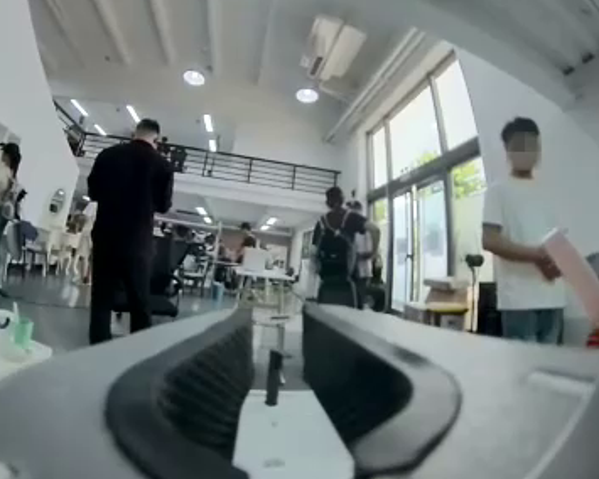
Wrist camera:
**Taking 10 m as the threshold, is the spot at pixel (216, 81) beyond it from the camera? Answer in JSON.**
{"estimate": false}

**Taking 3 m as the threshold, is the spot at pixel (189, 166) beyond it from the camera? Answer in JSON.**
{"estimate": true}

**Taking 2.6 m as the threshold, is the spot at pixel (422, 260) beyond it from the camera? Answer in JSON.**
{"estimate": true}

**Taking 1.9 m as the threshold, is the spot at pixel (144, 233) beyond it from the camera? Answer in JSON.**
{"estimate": false}

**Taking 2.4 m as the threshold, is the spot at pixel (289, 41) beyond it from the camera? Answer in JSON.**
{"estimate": true}

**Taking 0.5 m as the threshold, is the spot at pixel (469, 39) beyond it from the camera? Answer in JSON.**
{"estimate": true}

